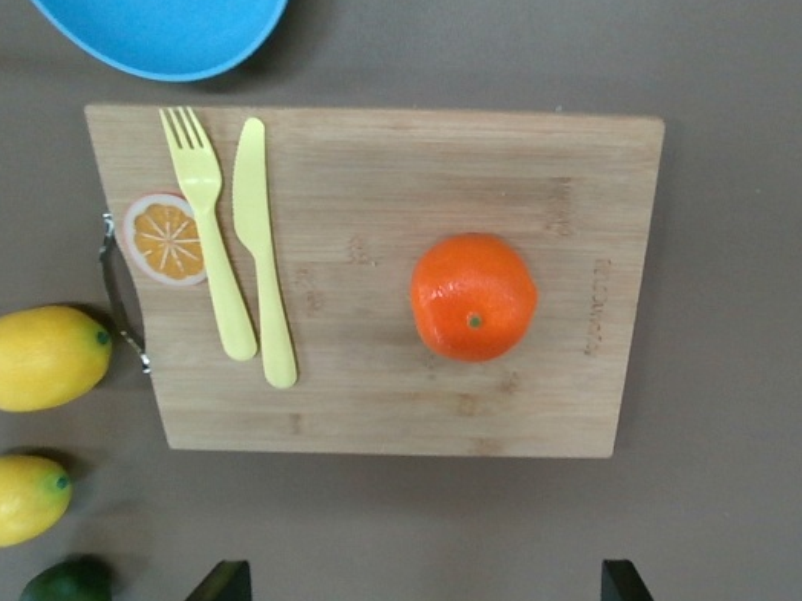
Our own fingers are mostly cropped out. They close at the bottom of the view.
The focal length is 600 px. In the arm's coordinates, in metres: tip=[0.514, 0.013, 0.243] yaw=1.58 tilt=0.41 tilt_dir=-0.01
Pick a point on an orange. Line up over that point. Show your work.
Orange: pixel (472, 288)
Going straight down, the gripper lands at: (448, 302)
Error right in the image ≈ 0.013 m
Error up in the image ≈ 0.007 m
Image right, in the arm's axes = (cos(yaw), sin(yaw)) = (cos(1.58), sin(1.58)) = (-0.009, 1.000)
Image up, in the arm's axes = (-sin(yaw), cos(yaw)) = (-1.000, -0.009)
Move = error right * image right + error up * image up = 0.013 * (-0.009, 1.000) + 0.007 * (-1.000, -0.009) = (-0.007, 0.013) m
New position = tip + move = (0.514, 0.013) + (-0.007, 0.013) = (0.507, 0.026) m
Length of the move = sqrt((-0.007)^2 + 0.013^2) = 0.015 m
Lined up to begin with (within 0.02 m)? 0.015 < 0.02, so yes
